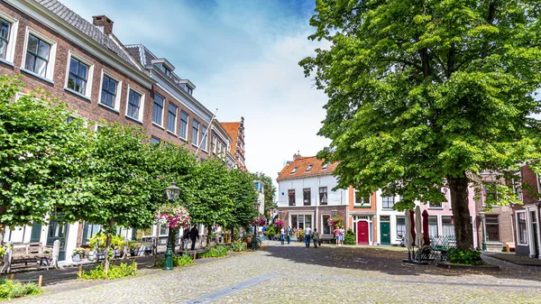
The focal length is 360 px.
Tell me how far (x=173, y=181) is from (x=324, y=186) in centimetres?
2950

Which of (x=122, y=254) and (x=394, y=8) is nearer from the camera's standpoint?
(x=394, y=8)

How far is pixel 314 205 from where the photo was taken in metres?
43.2

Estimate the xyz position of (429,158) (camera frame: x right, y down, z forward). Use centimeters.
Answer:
(630, 25, 1427)

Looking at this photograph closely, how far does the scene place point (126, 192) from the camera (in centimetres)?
1252

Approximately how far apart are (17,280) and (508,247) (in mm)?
34660

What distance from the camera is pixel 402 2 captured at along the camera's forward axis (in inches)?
571

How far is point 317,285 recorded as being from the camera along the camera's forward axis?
10.8 meters

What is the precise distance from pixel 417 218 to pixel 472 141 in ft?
21.4

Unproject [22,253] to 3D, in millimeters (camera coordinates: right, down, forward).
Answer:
(-9769, 3986, 14234)

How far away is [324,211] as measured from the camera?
41.7 metres

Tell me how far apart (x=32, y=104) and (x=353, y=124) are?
37.2ft

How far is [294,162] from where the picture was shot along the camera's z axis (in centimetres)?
5062

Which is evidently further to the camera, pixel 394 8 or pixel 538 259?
pixel 538 259

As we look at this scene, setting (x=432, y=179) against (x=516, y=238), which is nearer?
(x=432, y=179)

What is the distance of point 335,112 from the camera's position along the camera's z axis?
711 inches

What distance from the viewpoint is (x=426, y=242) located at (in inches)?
740

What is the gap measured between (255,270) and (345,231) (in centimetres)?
2535

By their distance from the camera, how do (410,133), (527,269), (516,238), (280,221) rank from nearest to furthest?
(410,133)
(527,269)
(516,238)
(280,221)

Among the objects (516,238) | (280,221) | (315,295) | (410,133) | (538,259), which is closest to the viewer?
(315,295)

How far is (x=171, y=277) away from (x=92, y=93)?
1178 cm

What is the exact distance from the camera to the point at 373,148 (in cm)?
1412

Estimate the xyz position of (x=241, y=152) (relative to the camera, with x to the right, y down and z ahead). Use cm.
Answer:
(-513, 16, 6312)
